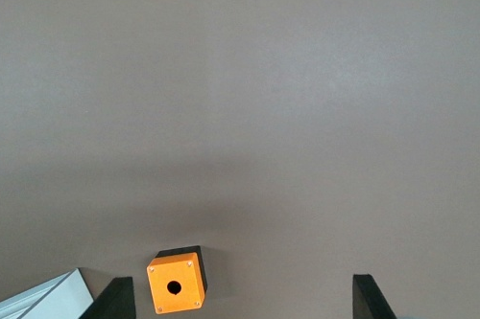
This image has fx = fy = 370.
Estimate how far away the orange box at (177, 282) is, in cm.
57.9
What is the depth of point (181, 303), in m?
0.570
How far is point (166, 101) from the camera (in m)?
0.597
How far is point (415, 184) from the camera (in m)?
0.609
